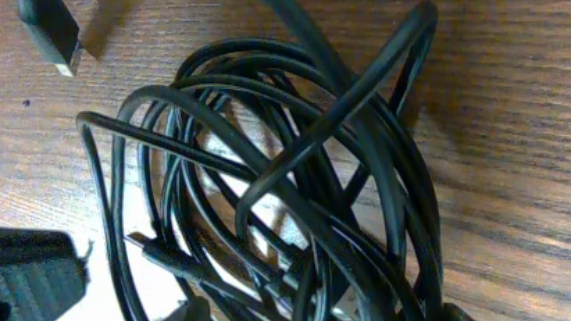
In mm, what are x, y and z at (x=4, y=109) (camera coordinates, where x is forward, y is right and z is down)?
(212, -125, -23)

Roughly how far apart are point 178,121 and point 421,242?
0.250 ft

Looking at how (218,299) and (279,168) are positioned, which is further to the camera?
(218,299)

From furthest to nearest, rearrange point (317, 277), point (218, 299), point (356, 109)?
point (218, 299), point (317, 277), point (356, 109)

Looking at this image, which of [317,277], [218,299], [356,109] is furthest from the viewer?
[218,299]

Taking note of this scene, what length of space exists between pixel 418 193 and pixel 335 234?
0.068 feet

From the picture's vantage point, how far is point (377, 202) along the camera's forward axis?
0.388ft

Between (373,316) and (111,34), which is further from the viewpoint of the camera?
(111,34)

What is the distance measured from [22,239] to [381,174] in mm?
83

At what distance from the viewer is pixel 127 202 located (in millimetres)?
178

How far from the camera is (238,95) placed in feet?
0.376

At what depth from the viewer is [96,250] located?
0.674 ft

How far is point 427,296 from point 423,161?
0.099ft

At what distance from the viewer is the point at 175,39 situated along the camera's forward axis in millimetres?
141

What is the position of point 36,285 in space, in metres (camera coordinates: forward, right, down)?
(0.106, -0.056, 0.028)

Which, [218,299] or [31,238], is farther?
[218,299]

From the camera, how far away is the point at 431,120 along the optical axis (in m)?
0.103

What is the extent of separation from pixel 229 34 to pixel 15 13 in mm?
108

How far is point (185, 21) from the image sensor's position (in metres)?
0.136

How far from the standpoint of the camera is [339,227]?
0.098 m

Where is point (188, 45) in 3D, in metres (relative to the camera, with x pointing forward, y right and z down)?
(0.139, -0.029, -0.035)

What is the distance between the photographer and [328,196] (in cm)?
10.2

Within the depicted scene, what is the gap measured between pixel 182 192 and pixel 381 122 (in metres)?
0.078
